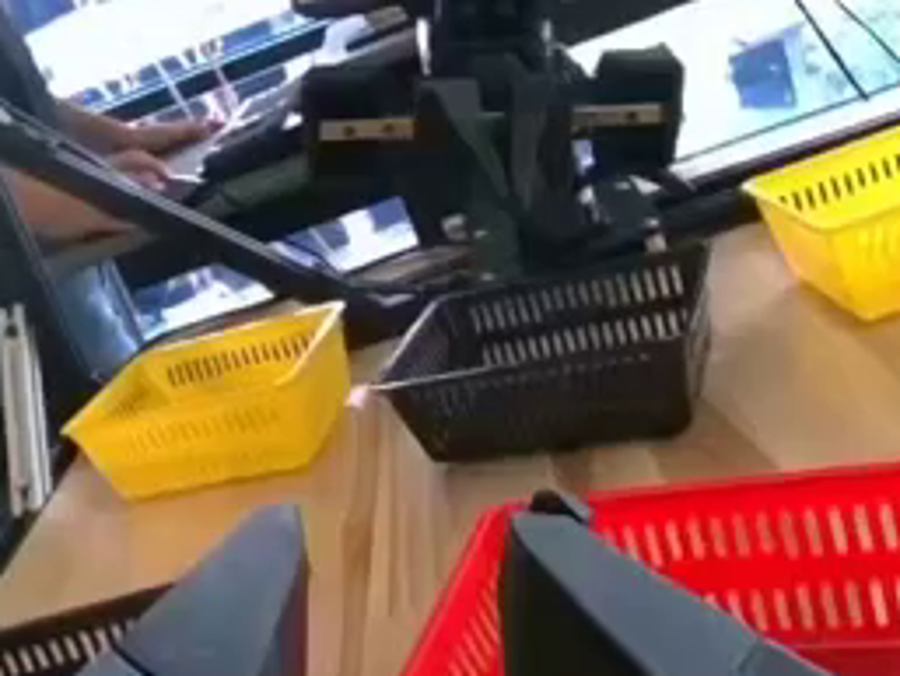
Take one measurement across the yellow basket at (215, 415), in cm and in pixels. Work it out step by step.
Real span ≈ 15.9 cm
Edge pixels: (77, 442), (347, 378)
Span in the image = √((347 − 77)² + (442 − 378)²) = 277 px
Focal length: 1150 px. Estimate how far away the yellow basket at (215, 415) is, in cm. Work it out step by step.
Depth = focal length × real span / span in the image = 1150 × 15.9 / 277 = 66.0 cm
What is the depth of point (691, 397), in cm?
51.5
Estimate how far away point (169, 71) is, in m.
3.337
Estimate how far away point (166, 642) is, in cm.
7.5
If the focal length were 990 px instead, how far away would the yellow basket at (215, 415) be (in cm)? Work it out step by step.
Depth = focal length × real span / span in the image = 990 × 15.9 / 277 = 56.8 cm
